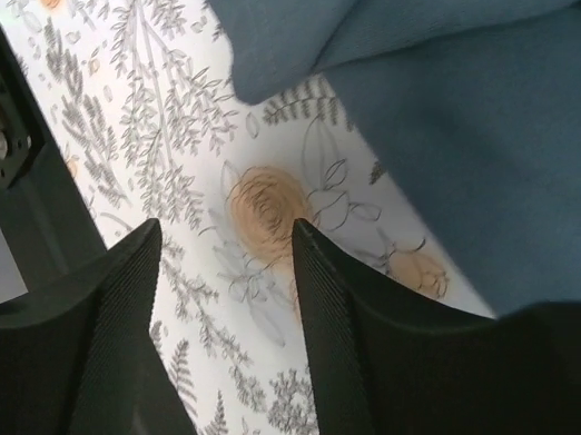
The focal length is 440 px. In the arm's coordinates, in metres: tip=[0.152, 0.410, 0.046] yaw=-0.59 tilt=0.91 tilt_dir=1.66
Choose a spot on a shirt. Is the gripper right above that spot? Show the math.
Shirt: pixel (452, 35)
Spot straight below the gripper: (271, 210)
Error right in the picture ≈ 0.064 m
Error up in the picture ≈ 0.061 m
Picture right, in the arm's axes = (cos(yaw), sin(yaw)) = (cos(-0.59), sin(-0.59)) = (0.831, -0.556)
Picture up, in the arm's axes = (-sin(yaw), cos(yaw)) = (0.556, 0.831)
Move = error right × picture right + error up × picture up = 0.064 × (0.831, -0.556) + 0.061 × (0.556, 0.831) = (0.087, 0.015) m
Goal = tip + move = (0.152, 0.410) + (0.087, 0.015) = (0.239, 0.425) m
Distance to move = √(0.087² + 0.015²) = 0.088 m
Lined up (within 0.02 m)? 0.088 ≥ 0.02, so no
